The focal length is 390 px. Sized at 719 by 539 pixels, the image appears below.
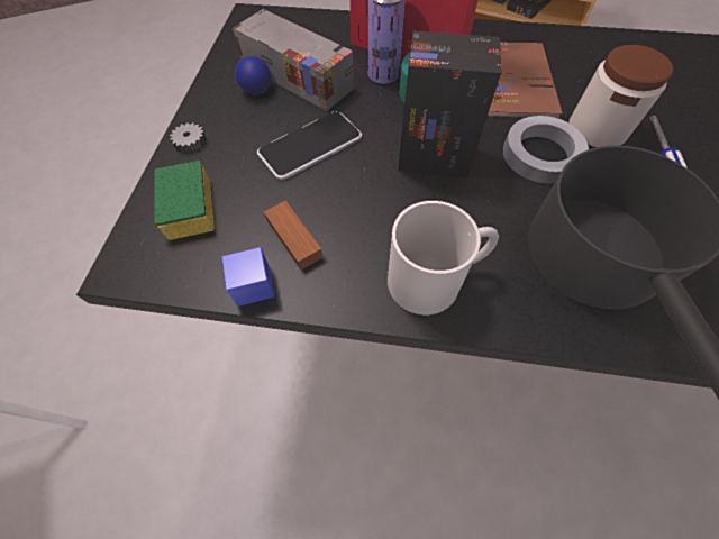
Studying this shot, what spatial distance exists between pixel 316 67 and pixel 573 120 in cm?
39.4

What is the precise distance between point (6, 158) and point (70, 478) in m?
1.539

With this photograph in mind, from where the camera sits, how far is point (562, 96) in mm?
645

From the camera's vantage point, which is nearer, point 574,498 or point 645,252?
point 645,252

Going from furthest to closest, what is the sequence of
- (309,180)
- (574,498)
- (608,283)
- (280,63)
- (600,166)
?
(574,498)
(280,63)
(309,180)
(600,166)
(608,283)

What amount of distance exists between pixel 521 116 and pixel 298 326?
1.574 feet

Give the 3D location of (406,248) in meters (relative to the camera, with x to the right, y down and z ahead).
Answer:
(0.057, -0.026, 0.481)

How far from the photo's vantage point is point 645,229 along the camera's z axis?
20.06 inches

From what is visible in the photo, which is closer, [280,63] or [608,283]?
[608,283]

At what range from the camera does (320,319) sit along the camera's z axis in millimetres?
460

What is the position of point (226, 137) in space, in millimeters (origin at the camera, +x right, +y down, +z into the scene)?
(-207, -205, 609)

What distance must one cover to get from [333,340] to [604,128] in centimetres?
104.2

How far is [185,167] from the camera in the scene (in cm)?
52.8

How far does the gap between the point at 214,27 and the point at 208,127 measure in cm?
219.8

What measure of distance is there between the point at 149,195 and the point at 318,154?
246mm

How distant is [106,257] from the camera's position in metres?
0.506

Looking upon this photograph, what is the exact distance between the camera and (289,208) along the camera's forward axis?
1.684 ft

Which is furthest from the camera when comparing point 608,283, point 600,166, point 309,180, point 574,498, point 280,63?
point 574,498

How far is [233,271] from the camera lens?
441mm

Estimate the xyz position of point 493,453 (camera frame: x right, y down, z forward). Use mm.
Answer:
(412, 563, 1201)

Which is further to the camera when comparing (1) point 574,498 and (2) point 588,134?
(1) point 574,498

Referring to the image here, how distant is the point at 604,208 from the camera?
52.7cm

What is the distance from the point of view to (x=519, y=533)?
1.100 meters
